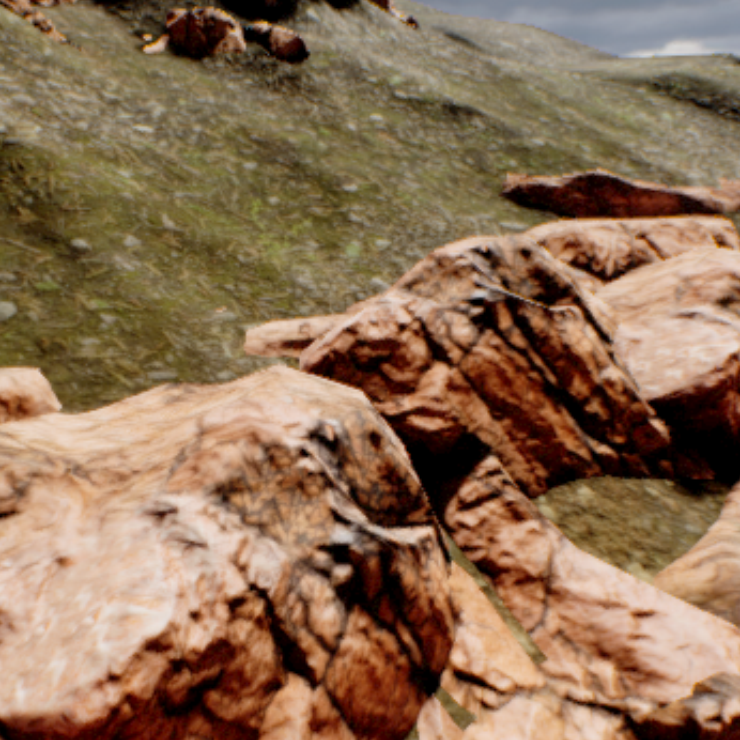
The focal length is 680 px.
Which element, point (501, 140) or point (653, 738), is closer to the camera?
point (653, 738)

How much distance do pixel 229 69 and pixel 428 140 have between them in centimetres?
1837

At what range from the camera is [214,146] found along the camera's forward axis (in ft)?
167

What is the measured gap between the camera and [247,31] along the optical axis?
216 ft

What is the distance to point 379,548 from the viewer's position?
741 inches

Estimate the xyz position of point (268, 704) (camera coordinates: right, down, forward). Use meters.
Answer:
(-2.47, 8.18, 15.51)

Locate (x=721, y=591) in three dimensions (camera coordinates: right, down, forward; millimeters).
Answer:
(12246, 7954, 24868)

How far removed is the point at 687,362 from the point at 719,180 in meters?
38.6

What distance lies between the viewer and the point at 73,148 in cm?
4187

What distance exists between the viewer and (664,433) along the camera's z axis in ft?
109

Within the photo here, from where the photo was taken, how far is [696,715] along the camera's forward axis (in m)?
20.2

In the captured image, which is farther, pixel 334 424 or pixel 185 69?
pixel 185 69

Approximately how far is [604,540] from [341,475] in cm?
1323

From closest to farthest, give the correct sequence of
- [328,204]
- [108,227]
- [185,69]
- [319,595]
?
[319,595], [108,227], [328,204], [185,69]

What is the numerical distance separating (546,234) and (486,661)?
3218 cm

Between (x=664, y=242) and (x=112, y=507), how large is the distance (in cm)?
4306

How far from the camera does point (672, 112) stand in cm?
8051

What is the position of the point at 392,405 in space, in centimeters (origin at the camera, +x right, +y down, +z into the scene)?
(80, 160, 2844)

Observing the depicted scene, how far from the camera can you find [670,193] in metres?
57.8

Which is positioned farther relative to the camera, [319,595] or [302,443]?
[302,443]

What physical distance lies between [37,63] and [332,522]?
154ft

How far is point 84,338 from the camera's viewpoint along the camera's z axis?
1178 inches

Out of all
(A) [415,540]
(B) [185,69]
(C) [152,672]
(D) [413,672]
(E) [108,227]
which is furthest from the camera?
(B) [185,69]
